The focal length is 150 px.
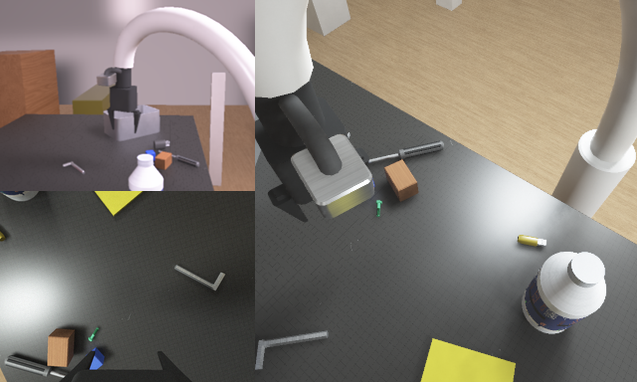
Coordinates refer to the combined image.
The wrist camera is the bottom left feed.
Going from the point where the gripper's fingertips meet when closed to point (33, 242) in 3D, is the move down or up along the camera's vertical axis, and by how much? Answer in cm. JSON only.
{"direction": "up", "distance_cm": 14.1}

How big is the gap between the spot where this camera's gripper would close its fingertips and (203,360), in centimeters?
20.1

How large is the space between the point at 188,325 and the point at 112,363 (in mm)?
155

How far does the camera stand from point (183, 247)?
25.7 cm

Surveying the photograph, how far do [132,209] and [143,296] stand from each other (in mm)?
142

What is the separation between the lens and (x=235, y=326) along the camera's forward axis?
27.9cm

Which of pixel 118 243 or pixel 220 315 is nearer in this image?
pixel 118 243

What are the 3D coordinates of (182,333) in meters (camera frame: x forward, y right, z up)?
(0.277, 0.100, -0.084)

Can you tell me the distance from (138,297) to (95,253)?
10.2 centimetres

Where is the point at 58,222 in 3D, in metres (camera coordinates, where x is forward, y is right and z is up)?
(0.243, -0.110, 0.101)

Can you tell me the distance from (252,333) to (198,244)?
0.638 ft

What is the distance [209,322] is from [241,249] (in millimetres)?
137

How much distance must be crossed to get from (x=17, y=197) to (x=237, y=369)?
0.474 m

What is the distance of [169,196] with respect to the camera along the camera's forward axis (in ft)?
0.803

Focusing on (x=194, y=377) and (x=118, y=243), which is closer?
(x=118, y=243)

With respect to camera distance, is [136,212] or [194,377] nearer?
[136,212]

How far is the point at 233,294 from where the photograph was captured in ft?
0.889

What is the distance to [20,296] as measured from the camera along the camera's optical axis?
256 mm

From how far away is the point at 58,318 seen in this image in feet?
0.866

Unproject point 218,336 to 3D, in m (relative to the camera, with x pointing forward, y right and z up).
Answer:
(0.281, 0.167, -0.091)

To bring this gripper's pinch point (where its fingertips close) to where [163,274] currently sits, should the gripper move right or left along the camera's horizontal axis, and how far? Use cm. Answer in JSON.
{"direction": "right", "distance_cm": 6.2}

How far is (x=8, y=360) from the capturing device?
25.5 cm

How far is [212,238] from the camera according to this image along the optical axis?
256mm

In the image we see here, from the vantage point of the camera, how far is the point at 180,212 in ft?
0.816

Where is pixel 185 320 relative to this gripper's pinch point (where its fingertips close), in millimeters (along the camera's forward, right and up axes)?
(111, 106, 9)
